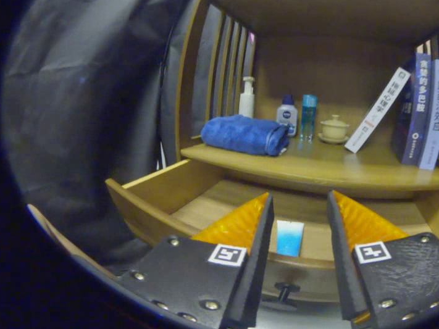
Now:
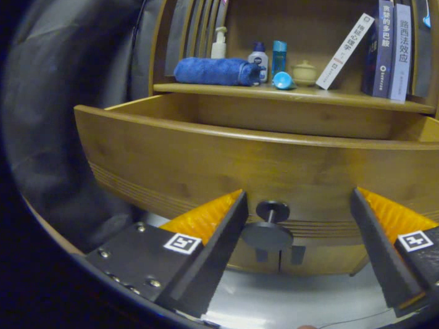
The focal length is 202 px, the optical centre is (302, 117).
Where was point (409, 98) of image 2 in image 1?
[438, 165]
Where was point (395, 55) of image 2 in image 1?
[429, 122]
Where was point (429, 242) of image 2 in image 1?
on the gripper
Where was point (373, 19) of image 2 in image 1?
[409, 74]
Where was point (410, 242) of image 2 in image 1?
on the gripper
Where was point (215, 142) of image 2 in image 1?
hidden
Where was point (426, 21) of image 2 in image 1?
out of view
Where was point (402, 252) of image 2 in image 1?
on the gripper
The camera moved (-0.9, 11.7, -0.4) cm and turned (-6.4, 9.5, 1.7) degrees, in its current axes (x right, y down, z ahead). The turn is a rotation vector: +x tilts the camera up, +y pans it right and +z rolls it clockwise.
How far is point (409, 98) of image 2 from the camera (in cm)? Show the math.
Match in image 1: (438, 165)
Lens distortion: too large to triangulate
Depth by eye ≈ 40.8 cm
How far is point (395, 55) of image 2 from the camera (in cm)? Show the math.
Match in image 1: (429, 122)
Lens distortion: too large to triangulate
Depth by eye ≈ 38.0 cm
